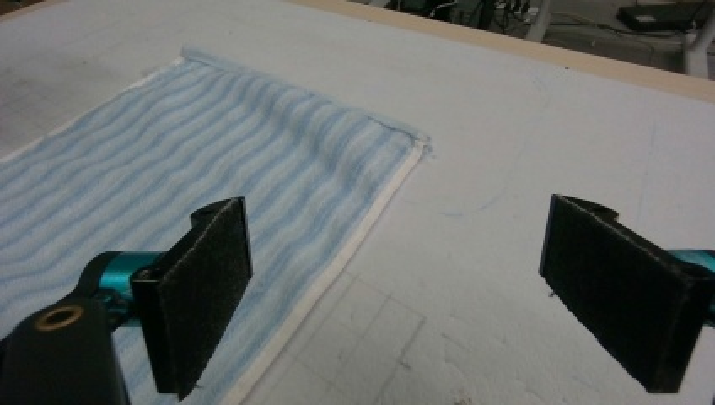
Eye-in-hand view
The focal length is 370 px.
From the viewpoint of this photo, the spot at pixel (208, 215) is 8.9 cm away.
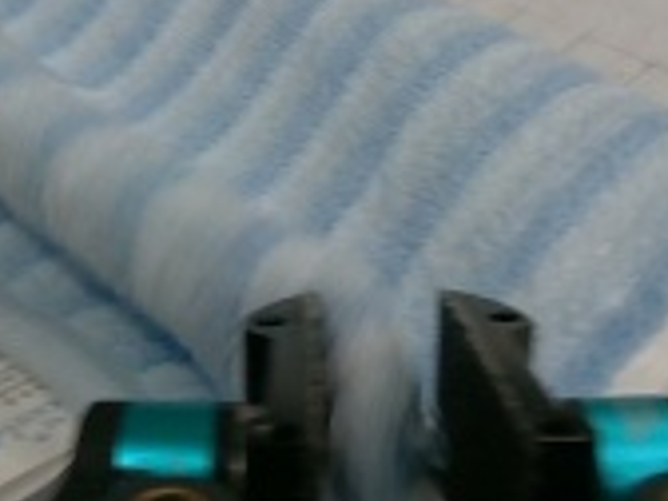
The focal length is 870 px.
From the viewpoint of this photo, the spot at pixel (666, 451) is 7.4 cm away.
